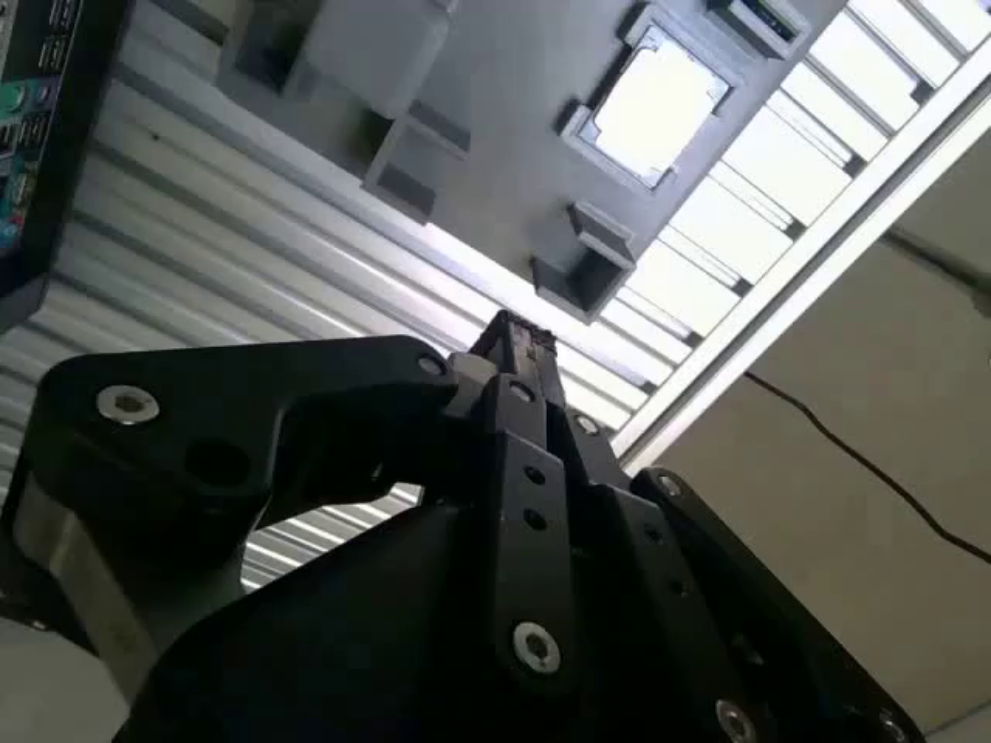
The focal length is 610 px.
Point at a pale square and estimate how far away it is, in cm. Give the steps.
Pixel: (655, 107)
Edges: (618, 82), (694, 136)
Apparent size = √((694 - 618)² + (136 - 82)²) = 93 px
Physical size ≈ 4.3 cm
Distance = focal length × physical size / apparent size = 610 × 4.3 / 93 = 28.2 cm
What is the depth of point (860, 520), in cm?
154.8
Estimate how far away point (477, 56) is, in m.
0.272
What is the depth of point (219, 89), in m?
0.282
